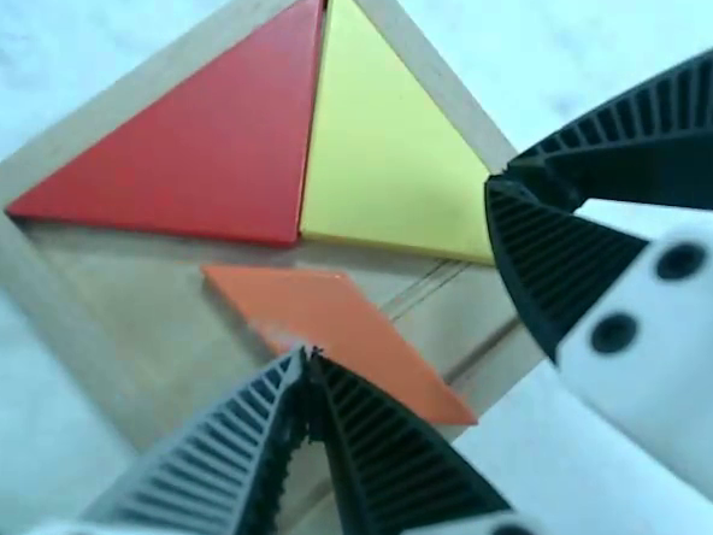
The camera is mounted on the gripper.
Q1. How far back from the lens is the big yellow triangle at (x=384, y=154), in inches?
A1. It's roughly 5.7 inches from the lens.

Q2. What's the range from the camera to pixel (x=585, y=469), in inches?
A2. Roughly 5.7 inches.

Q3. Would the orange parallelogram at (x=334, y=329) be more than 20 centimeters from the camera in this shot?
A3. No

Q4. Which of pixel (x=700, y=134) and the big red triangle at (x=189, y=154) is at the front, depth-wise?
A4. Pixel (x=700, y=134), by the look of it.

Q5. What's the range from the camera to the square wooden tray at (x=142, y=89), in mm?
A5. I'd say 137 millimeters.

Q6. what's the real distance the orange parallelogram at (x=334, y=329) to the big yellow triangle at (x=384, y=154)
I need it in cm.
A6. Straight line: 4.8 centimeters.

